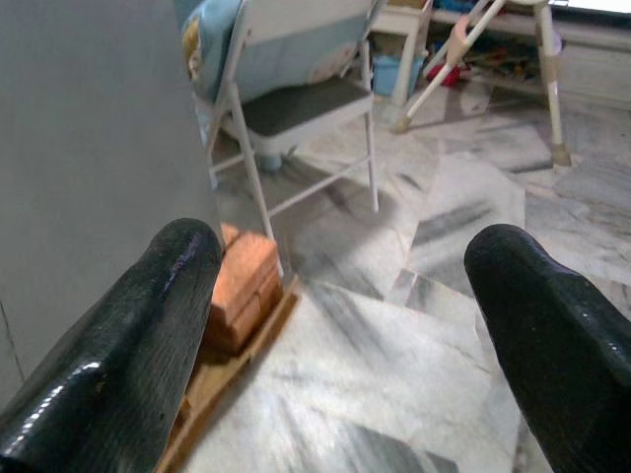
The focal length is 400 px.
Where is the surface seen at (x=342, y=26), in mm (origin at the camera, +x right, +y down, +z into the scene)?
(59, -451, 882)

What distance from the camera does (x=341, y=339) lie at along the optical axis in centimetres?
95.0

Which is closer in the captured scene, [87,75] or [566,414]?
[566,414]

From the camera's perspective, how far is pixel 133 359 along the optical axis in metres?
0.06

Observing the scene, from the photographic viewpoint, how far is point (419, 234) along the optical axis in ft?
3.96

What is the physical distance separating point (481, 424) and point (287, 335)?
453 millimetres

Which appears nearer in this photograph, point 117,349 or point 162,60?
point 117,349

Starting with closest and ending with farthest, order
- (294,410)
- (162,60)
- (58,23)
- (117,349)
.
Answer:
1. (117,349)
2. (58,23)
3. (162,60)
4. (294,410)

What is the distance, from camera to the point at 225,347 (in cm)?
87.4

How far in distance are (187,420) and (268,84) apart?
71.6 centimetres

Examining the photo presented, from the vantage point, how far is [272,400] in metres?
0.84

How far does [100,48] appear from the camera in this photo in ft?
1.44

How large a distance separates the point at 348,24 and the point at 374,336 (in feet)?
2.35

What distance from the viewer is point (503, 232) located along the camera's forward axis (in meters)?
0.10

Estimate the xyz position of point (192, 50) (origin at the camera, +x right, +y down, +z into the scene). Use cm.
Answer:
(-22.3, -32.6, 72.4)

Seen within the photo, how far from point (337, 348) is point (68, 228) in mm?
648

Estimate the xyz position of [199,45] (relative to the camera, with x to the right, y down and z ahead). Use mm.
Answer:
(-204, -324, 702)

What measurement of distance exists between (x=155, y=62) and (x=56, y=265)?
28.5cm

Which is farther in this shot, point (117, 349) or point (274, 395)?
point (274, 395)

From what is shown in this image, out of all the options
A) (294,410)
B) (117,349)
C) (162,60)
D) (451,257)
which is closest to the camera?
(117,349)

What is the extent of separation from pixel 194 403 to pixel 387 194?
2.828 feet

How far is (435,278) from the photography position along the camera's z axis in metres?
1.08

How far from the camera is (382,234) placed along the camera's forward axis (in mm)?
1203
